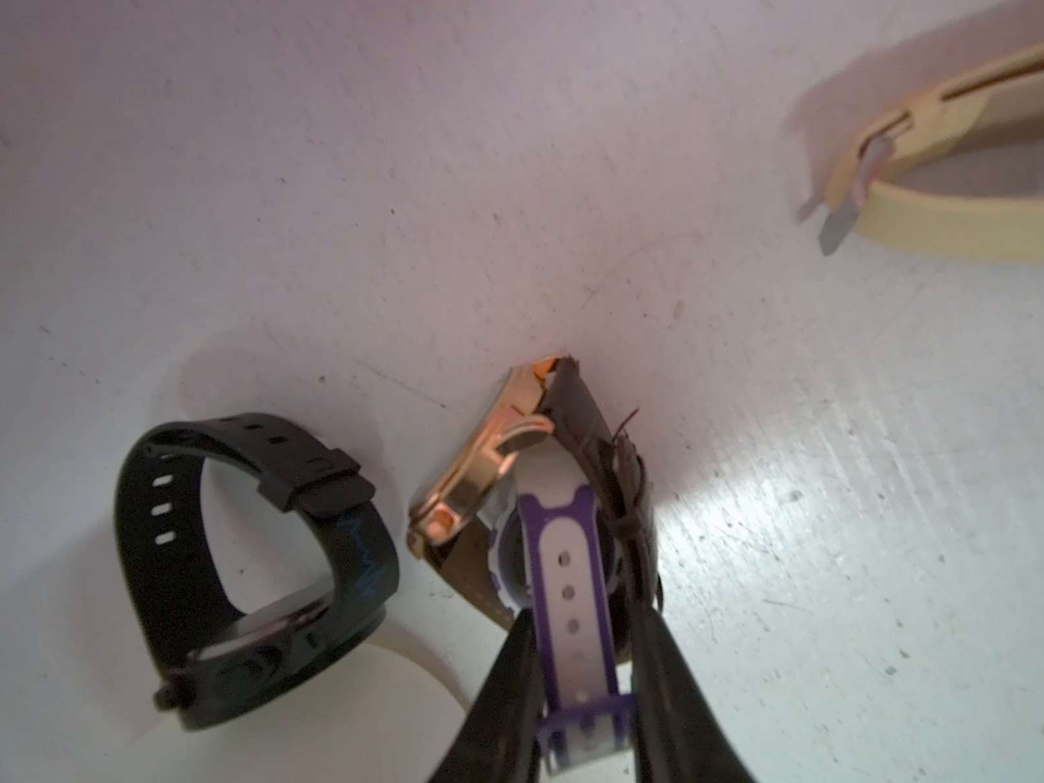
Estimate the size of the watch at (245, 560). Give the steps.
True span ≈ 7.0 cm
Edge pixels: (129, 589), (384, 527)
Span in pixels = √((384 − 129)² + (589 − 527)²) = 262 px
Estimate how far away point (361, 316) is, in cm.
10.9
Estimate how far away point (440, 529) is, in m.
0.088
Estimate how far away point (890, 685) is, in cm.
12.1
